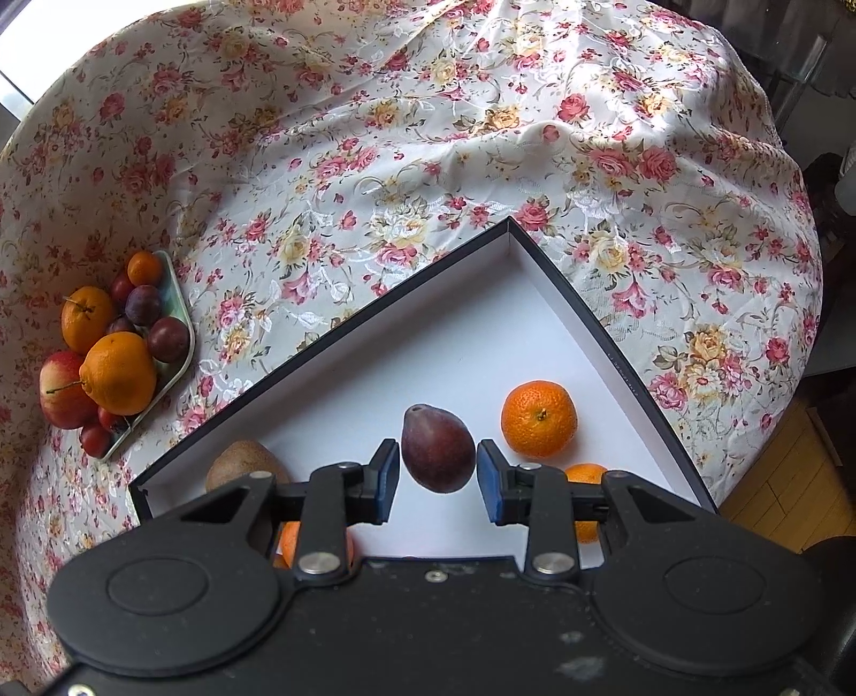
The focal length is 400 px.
If I want to set a napkin beside the kiwi @ (242, 458) on the side facing the mandarin @ (539, 414), which side of the kiwi @ (242, 458) is that in the image, right or left?
A. left B. right

B

To bring the mandarin @ (539, 414) toward the kiwi @ (242, 458), should the gripper drag it leftward in the image?
A. yes B. no

A

